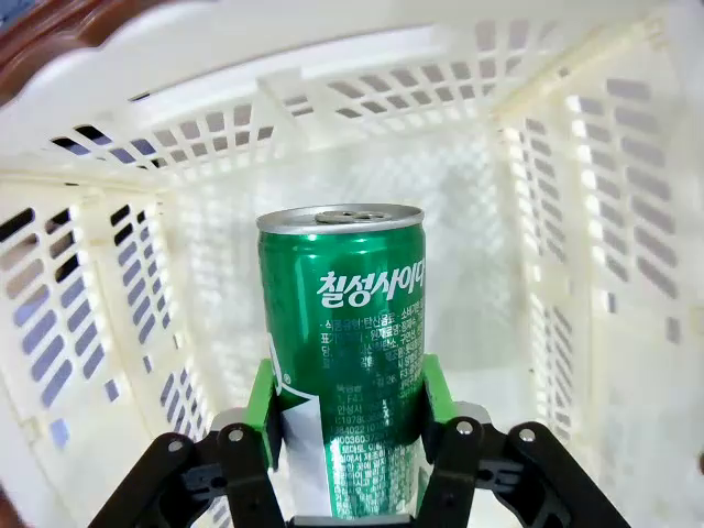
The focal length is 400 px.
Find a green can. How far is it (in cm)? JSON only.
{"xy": [343, 319], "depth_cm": 10.4}
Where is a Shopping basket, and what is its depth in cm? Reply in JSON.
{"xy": [132, 165], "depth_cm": 17.0}
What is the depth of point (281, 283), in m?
0.11
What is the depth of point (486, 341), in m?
0.26
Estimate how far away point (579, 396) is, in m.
0.19
